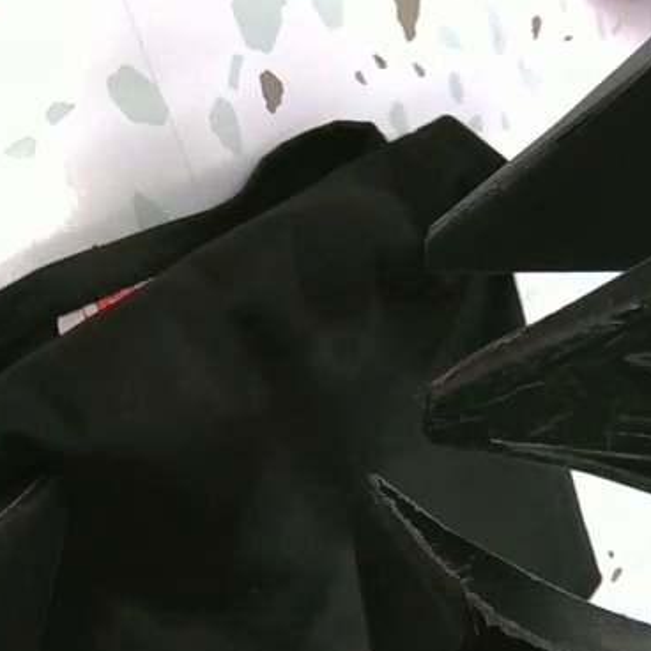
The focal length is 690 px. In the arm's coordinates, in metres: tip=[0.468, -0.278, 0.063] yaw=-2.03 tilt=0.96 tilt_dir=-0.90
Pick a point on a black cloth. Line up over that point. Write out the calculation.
Black cloth: pixel (211, 420)
Where the gripper would land: (160, 471)
Offset right in the image ≈ 0.015 m
Offset up in the image ≈ 0.012 m
Image right, in the arm's axes = (cos(yaw), sin(yaw)) = (cos(-2.03), sin(-2.03)) = (-0.443, -0.896)
Image up, in the arm's axes = (-sin(yaw), cos(yaw)) = (0.896, -0.443)
Move = offset right × image right + offset up × image up = 0.015 × (-0.443, -0.896) + 0.012 × (0.896, -0.443) = (0.004, -0.019) m
Goal = tip + move = (0.468, -0.278) + (0.004, -0.019) = (0.472, -0.297) m
Distance to move = √(0.004² + (-0.019)²) = 0.019 m
Lined up before the move (within 0.02 m)? 0.019 < 0.02, so yes
